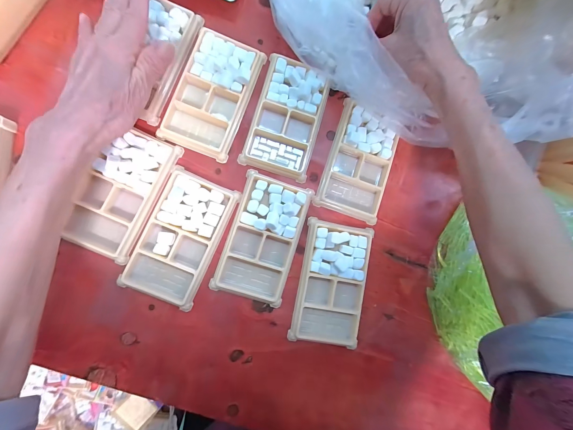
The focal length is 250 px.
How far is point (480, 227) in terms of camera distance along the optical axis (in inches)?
8.70

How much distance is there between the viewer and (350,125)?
0.962ft

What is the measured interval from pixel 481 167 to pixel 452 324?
0.612ft

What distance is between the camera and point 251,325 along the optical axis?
0.901 feet

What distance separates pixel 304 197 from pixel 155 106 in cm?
19.0

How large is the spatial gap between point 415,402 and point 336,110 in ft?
1.19

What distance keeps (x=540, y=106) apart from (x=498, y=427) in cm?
28.7

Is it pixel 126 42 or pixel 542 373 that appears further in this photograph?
pixel 126 42

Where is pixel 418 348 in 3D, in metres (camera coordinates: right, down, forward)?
(0.156, 0.157, 0.294)

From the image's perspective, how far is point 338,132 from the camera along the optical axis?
298mm

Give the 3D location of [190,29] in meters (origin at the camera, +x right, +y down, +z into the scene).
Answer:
(-0.109, -0.209, 0.280)

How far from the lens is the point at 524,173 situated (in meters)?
0.20

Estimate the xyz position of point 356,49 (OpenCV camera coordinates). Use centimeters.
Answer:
(7.0, -16.5, 24.9)

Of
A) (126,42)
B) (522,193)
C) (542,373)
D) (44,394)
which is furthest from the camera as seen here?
(44,394)

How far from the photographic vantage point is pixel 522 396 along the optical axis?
17.1 cm

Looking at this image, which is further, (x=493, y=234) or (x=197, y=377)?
(x=197, y=377)

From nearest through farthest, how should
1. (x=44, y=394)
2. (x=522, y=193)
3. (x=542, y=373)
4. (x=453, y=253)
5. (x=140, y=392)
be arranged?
1. (x=542, y=373)
2. (x=522, y=193)
3. (x=140, y=392)
4. (x=453, y=253)
5. (x=44, y=394)

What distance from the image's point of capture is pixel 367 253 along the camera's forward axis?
285 mm

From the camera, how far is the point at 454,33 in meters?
0.30

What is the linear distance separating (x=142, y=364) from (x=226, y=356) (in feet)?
0.28

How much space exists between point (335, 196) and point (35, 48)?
369mm

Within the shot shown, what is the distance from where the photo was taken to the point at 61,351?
251mm
